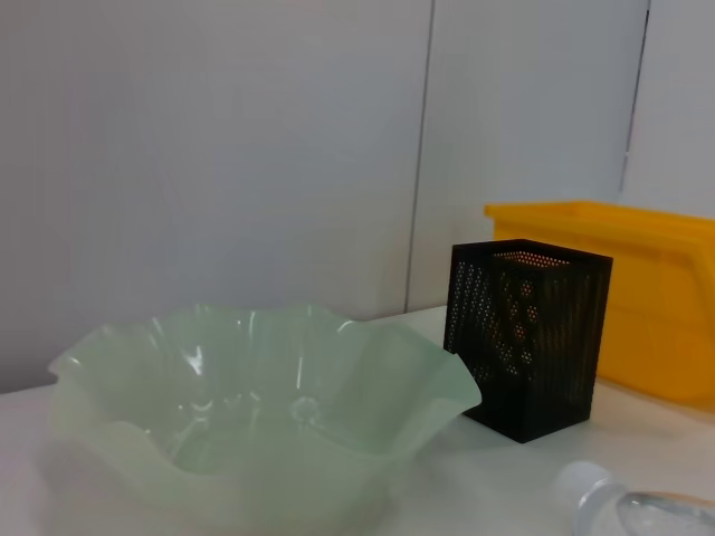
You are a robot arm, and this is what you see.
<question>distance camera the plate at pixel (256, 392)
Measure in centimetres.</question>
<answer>Approximately 43.2 cm.</answer>
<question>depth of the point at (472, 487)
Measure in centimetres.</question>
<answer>Roughly 36.0 cm from the viewpoint.</answer>
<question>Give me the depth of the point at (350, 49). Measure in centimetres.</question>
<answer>57.9 cm from the camera.</answer>
